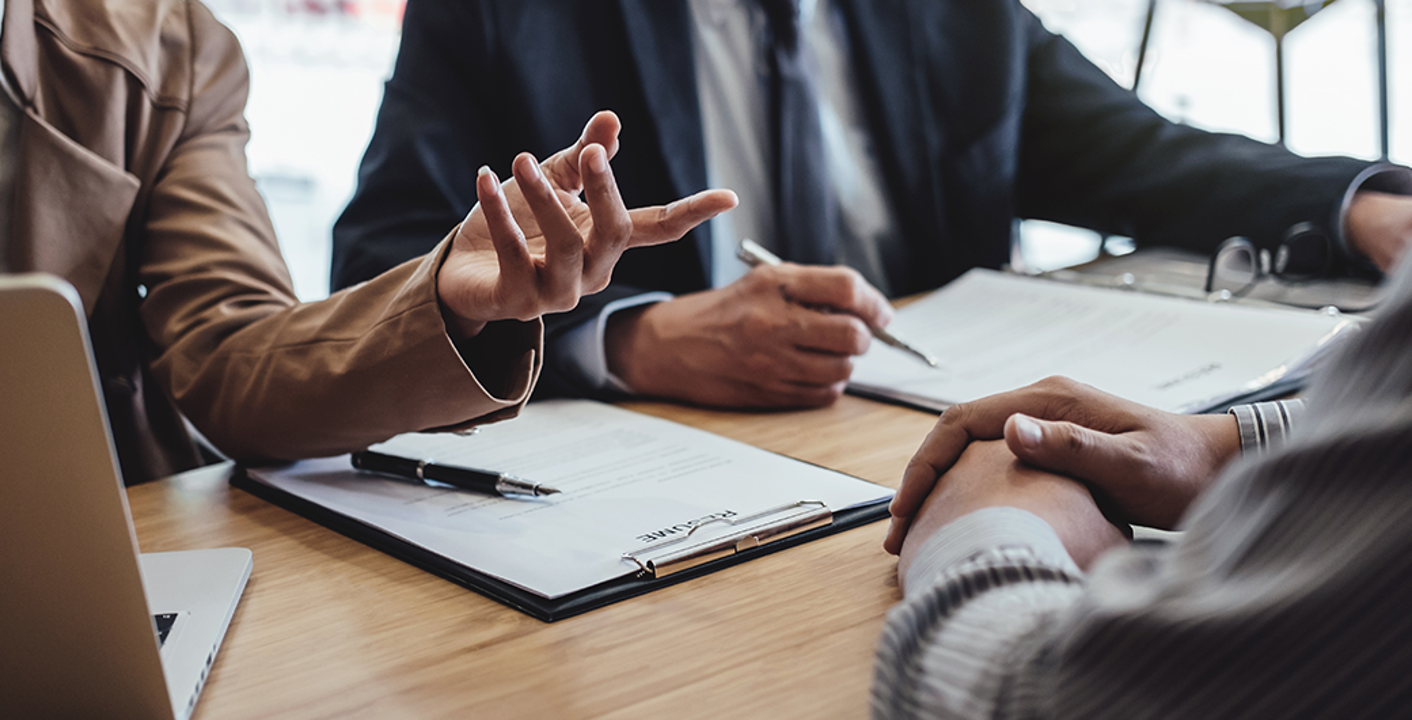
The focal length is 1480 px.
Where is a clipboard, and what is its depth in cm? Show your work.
Location: (588, 514)
Endpoints: (238, 487), (887, 503)
Apparent size = √((887 − 238)² + (503 − 487)²) = 649 px
Physical size ≈ 37.3 cm
Depth = focal length × physical size ÷ apparent size = 1480 × 37.3 ÷ 649 = 85.1 cm
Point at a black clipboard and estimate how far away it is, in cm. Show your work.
Location: (530, 598)
Endpoints: (231, 478), (880, 518)
Apparent size = √((880 − 231)² + (518 − 478)²) = 650 px
Physical size ≈ 34.5 cm
Depth = focal length × physical size ÷ apparent size = 1480 × 34.5 ÷ 650 = 78.6 cm
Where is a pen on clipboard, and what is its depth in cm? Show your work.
Location: (450, 474)
Endpoints: (353, 459), (558, 492)
Apparent size = √((558 − 353)² + (492 − 459)²) = 208 px
Physical size ≈ 12.6 cm
Depth = focal length × physical size ÷ apparent size = 1480 × 12.6 ÷ 208 = 89.7 cm
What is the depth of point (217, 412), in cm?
99.9
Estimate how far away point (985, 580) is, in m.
0.64
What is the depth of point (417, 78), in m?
1.30
